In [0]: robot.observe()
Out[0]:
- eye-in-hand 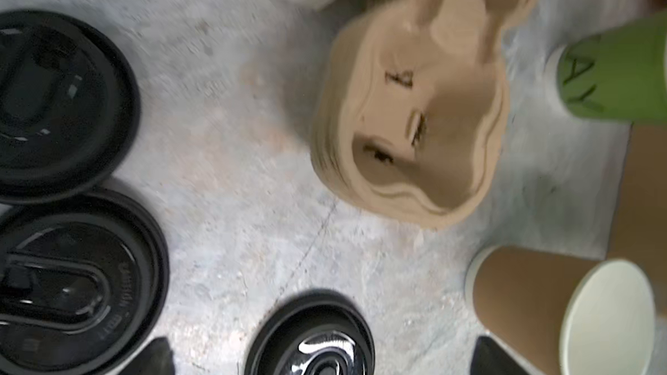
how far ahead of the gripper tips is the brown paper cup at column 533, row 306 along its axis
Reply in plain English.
10.6 cm more.
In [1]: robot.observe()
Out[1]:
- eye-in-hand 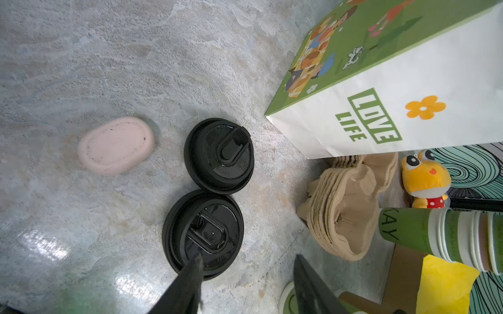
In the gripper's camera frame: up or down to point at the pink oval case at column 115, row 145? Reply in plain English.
Up from the camera's view.
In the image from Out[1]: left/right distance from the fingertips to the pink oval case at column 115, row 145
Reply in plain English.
11.0 cm left.
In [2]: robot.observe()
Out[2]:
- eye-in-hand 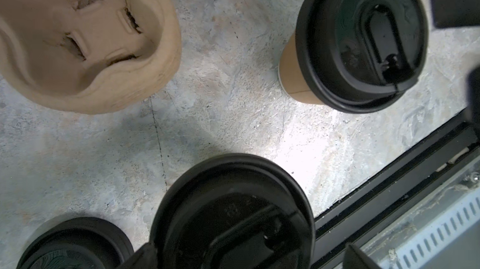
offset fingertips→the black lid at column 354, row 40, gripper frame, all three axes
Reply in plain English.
To get to the black lid at column 354, row 40: 6.2 cm right, 7.8 cm up and 6.9 cm forward.
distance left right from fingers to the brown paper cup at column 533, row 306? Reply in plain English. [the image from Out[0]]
Looks like 13.5 cm right.
